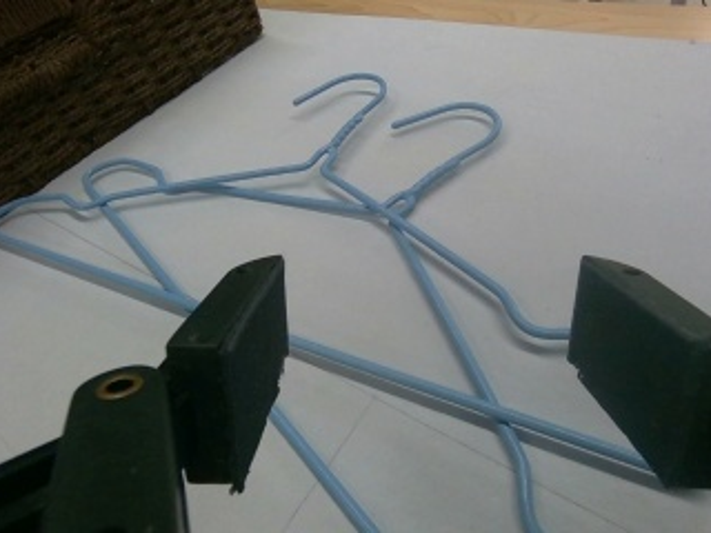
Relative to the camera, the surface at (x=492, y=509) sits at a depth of 148 mm.
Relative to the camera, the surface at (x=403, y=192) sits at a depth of 251 mm.
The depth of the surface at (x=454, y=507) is 152 mm.
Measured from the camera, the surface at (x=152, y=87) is 378 mm away.
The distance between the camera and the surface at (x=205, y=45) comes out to 399 mm.
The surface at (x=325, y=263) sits 236 mm from the camera.
